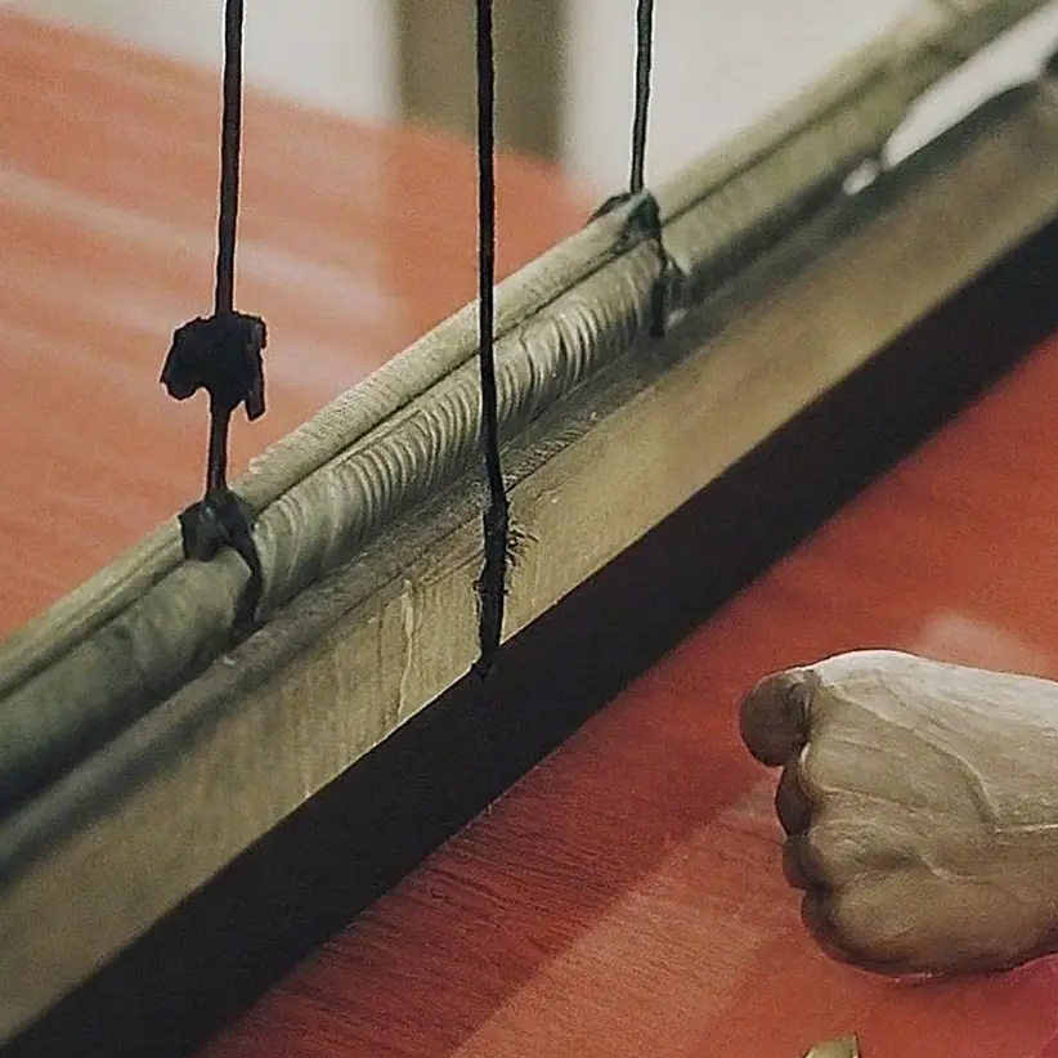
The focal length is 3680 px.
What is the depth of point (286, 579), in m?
1.222
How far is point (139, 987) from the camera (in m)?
1.226
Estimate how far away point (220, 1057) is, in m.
1.258
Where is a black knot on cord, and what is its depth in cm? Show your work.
Position in the image: (219, 361)
Edges: (166, 354), (263, 366)
Apparent span = √((263 − 166)² + (366 − 354)²) = 98 px
True span ≈ 3.0 cm
Depth = focal length × true span / apparent span = 3680 × 3.0 / 98 = 112.7 cm
